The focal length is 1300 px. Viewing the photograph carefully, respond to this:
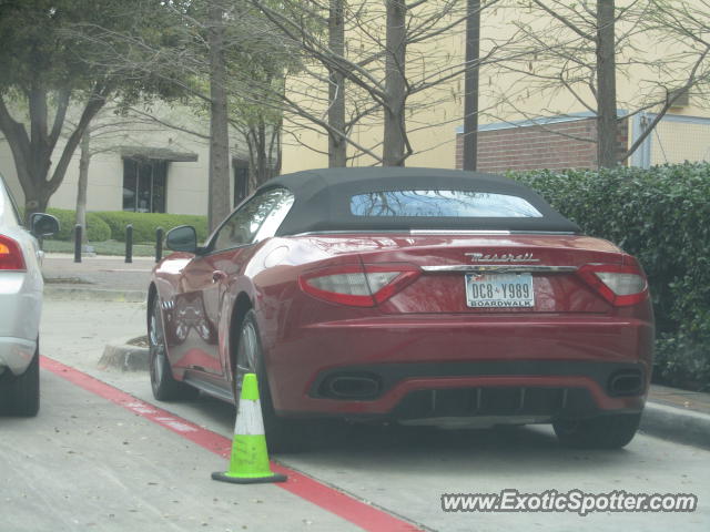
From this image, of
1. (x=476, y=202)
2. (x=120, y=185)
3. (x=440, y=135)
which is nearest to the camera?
(x=476, y=202)

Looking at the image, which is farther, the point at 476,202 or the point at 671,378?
the point at 671,378

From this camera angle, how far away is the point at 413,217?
21.8 ft

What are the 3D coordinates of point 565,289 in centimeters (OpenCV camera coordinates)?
(101, 11, 620)

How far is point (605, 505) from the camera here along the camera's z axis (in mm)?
5555

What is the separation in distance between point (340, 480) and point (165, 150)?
1764 inches

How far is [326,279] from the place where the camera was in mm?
6047

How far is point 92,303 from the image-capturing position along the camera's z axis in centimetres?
1886

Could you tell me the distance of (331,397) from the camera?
6.09 meters

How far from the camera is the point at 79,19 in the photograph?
62.0 ft

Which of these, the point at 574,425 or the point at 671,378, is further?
the point at 671,378

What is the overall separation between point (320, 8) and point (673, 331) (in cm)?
385

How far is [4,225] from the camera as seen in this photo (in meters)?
7.60

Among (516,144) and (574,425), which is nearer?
(574,425)

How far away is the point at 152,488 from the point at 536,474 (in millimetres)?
1826

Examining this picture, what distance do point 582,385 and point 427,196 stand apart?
141 cm

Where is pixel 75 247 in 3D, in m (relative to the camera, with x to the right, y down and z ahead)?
(-6.68, -0.44, 31.05)

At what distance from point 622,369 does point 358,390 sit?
4.25 ft

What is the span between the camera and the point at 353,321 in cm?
597

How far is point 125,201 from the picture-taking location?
173 ft

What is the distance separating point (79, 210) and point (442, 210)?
36.4 m

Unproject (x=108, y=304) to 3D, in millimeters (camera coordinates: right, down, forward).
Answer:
(-3567, 553, 18750)

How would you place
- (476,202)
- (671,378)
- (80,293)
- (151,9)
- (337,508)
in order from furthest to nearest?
(80,293), (151,9), (671,378), (476,202), (337,508)
